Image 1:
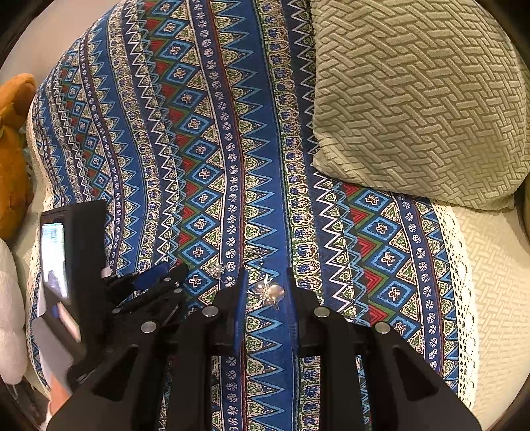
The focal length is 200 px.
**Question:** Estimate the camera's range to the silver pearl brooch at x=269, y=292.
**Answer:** 7.6 in

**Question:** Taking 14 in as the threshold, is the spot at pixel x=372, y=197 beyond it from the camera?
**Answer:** nope

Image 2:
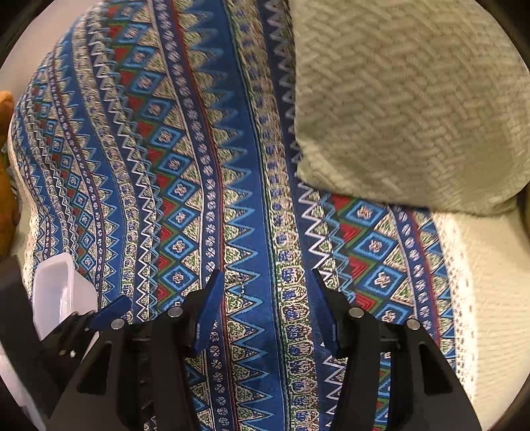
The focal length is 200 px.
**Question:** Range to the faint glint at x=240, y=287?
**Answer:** 7.5 in

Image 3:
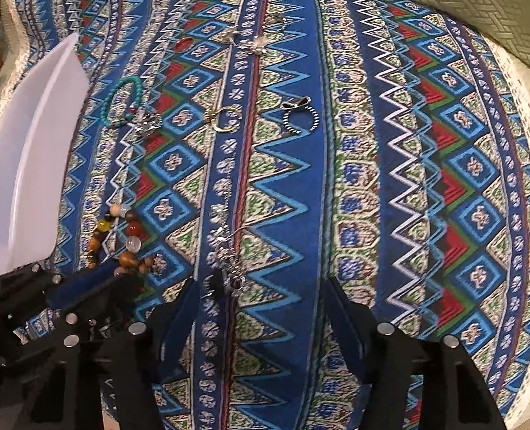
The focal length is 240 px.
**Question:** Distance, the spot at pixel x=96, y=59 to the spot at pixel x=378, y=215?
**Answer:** 15.2 in

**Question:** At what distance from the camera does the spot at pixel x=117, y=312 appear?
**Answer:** 5.5 in

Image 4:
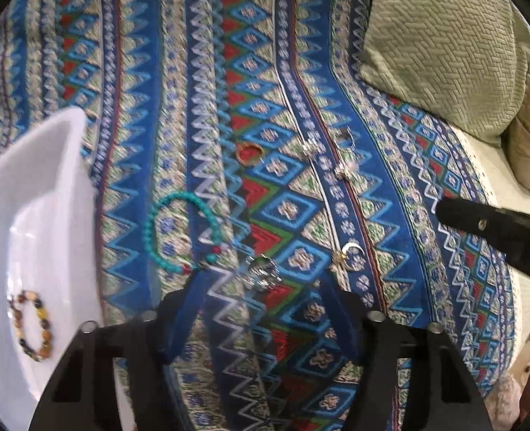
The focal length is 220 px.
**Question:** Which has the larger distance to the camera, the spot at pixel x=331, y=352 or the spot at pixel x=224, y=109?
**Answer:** the spot at pixel x=224, y=109

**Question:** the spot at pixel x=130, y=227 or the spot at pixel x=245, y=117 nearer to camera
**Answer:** the spot at pixel x=130, y=227

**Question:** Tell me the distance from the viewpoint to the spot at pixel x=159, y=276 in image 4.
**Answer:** 5.4 in

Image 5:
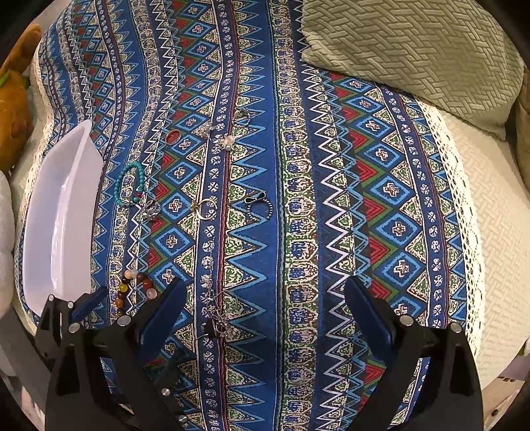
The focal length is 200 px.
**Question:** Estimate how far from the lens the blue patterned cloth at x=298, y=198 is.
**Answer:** 6.8 in

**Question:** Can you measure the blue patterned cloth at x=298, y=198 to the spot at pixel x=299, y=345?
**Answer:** 4.9 in

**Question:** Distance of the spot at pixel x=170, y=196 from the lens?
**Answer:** 7.8 in

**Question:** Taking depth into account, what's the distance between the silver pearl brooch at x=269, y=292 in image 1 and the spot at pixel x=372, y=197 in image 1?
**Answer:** 6.2 in

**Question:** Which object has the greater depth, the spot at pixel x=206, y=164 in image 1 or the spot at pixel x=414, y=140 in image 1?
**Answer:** the spot at pixel x=206, y=164 in image 1

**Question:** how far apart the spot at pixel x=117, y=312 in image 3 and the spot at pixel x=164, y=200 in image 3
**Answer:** 3.5 in

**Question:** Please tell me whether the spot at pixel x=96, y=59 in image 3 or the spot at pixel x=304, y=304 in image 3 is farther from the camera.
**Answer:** the spot at pixel x=96, y=59 in image 3

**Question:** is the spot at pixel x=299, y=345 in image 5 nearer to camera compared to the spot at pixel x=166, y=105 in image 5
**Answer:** yep

